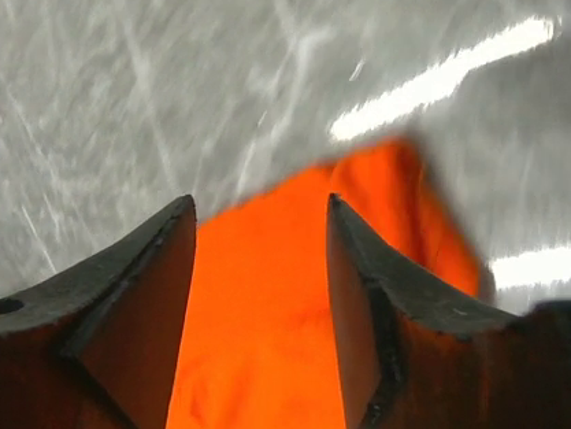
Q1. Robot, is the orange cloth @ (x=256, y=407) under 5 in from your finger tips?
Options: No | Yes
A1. No

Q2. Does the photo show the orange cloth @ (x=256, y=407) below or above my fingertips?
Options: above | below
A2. below

